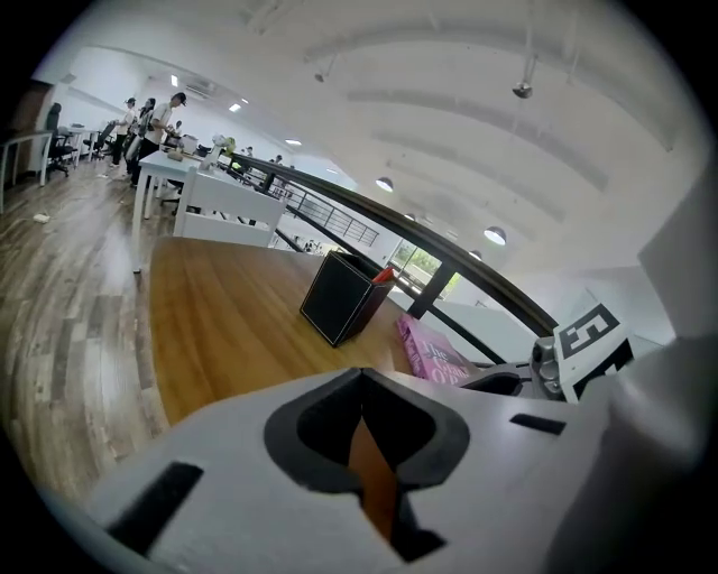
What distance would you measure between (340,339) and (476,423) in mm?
207

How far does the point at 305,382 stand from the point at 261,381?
0.099m

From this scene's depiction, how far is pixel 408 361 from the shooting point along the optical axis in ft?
1.024

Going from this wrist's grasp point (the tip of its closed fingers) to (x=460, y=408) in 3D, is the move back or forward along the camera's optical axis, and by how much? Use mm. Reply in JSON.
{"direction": "back", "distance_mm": 56}

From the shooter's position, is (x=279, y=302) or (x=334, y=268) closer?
(x=334, y=268)

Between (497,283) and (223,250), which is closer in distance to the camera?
(223,250)

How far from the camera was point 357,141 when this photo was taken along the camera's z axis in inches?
143.74

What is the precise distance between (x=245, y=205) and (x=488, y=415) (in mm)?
694

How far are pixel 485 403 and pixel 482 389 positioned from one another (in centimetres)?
15.2

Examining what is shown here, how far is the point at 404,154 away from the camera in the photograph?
3.726 metres

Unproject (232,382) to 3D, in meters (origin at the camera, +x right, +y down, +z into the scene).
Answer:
(-0.116, 0.092, 0.125)

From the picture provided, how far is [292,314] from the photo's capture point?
258 millimetres

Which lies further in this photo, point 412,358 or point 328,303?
point 412,358

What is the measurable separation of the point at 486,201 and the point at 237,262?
193.32 inches

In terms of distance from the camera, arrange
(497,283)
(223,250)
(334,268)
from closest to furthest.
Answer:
(334,268) < (223,250) < (497,283)

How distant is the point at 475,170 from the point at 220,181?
4406 mm

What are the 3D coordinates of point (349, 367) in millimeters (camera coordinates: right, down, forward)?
(-11, 117, 226)

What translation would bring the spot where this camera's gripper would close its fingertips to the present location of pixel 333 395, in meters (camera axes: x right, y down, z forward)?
(-0.020, 0.002, -0.034)

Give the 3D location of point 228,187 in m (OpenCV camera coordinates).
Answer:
(-0.398, -0.301, 0.406)

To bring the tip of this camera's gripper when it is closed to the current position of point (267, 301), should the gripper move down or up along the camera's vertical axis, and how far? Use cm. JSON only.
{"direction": "up", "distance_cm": 2.8}

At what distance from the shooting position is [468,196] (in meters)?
3.555

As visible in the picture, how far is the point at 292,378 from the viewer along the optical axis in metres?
0.166

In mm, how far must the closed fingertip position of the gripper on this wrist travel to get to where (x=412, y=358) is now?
240

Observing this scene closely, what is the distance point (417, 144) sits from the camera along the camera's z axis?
3.135m

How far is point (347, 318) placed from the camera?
227mm

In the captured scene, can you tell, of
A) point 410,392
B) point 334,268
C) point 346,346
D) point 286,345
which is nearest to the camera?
point 410,392

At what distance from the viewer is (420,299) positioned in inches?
23.84
